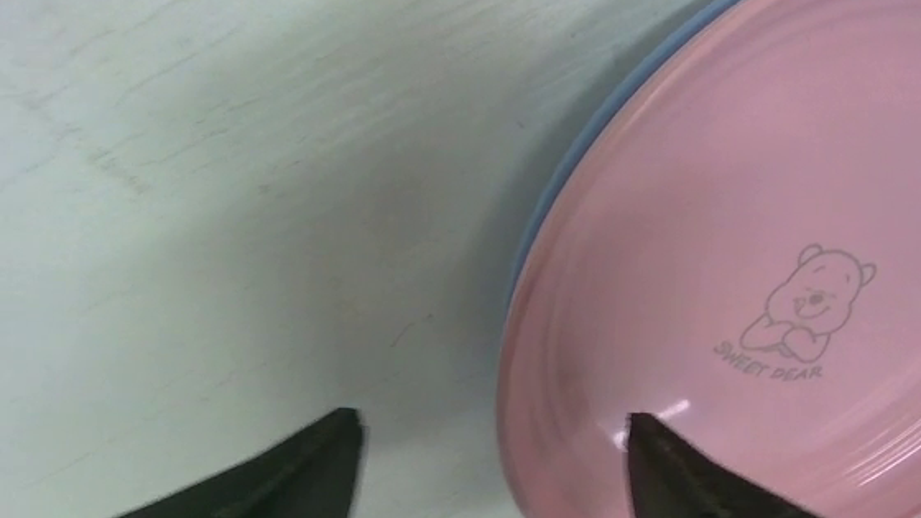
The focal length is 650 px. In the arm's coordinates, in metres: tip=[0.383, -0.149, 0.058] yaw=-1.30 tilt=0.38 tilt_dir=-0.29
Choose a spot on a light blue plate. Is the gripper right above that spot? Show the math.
Light blue plate: at (532, 235)
Going straight down, the gripper lands at: (465, 332)
Error right in the image: about 0.017 m
Error up in the image: about 0.032 m
Image right, in the arm's axes = (cos(yaw), sin(yaw)) = (cos(-1.30), sin(-1.30)) = (0.267, -0.964)
Image up, in the arm's axes = (-sin(yaw), cos(yaw)) = (0.964, 0.267)
Move = error right * image right + error up * image up = 0.017 * (0.267, -0.964) + 0.032 * (0.964, 0.267) = (0.035, -0.008) m
Target = tip + move = (0.383, -0.149) + (0.035, -0.008) = (0.418, -0.157) m
Length of the move = sqrt(0.035^2 + (-0.008)^2) = 0.036 m
Lined up (within 0.02 m)? 0.036 >= 0.02, so no
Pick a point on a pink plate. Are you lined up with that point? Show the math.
Pink plate: at (791, 260)
Going straight down, the gripper lands at: (465, 332)
Error right in the image: about 0.092 m
Error up in the image: about 0.018 m
Image right, in the arm's axes = (cos(yaw), sin(yaw)) = (cos(-1.30), sin(-1.30)) = (0.267, -0.964)
Image up, in the arm's axes = (-sin(yaw), cos(yaw)) = (0.964, 0.267)
Move = error right * image right + error up * image up = 0.092 * (0.267, -0.964) + 0.018 * (0.964, 0.267) = (0.042, -0.084) m
Target = tip + move = (0.383, -0.149) + (0.042, -0.084) = (0.425, -0.233) m
Length of the move = sqrt(0.042^2 + (-0.084)^2) = 0.094 m
Lined up (within 0.02 m)? 0.094 >= 0.02, so no
